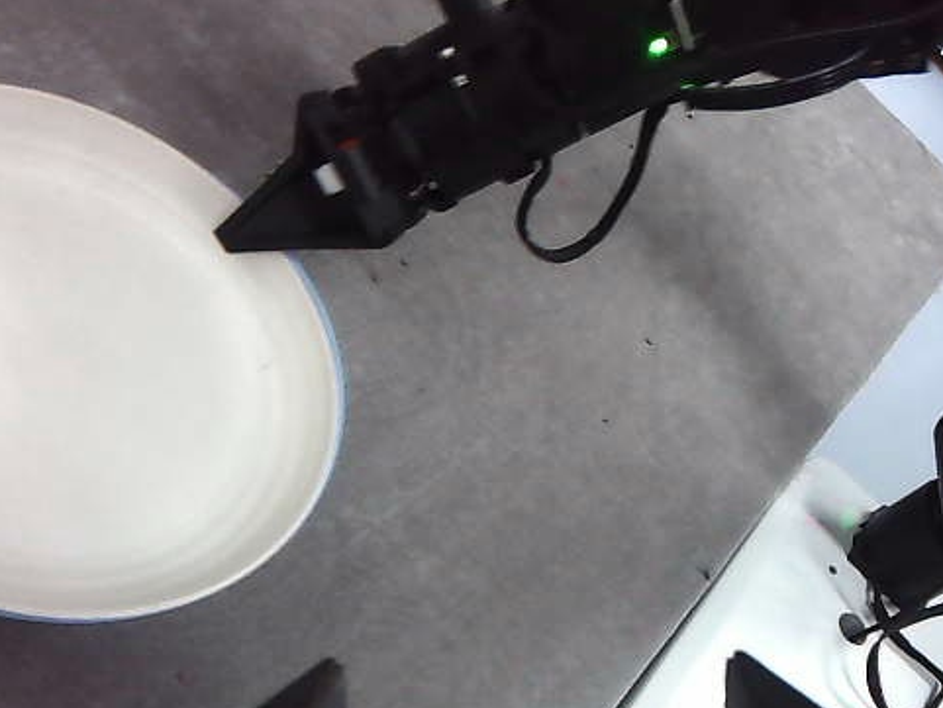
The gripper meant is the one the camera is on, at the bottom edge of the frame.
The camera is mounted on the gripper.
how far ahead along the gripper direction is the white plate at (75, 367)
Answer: 0.219 meters
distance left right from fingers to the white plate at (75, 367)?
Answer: 0.172 meters left
